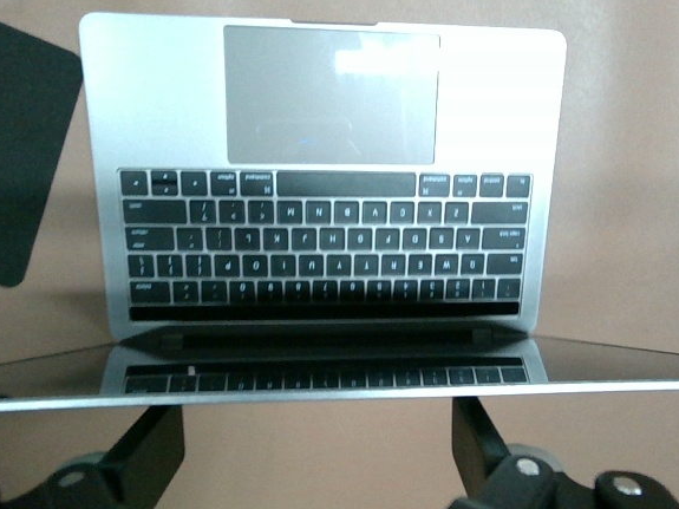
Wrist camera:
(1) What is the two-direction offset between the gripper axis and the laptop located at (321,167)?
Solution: Shift 0.3 inches left and 3.6 inches up.
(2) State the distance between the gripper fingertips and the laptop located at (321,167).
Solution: I estimate 6.7 inches.
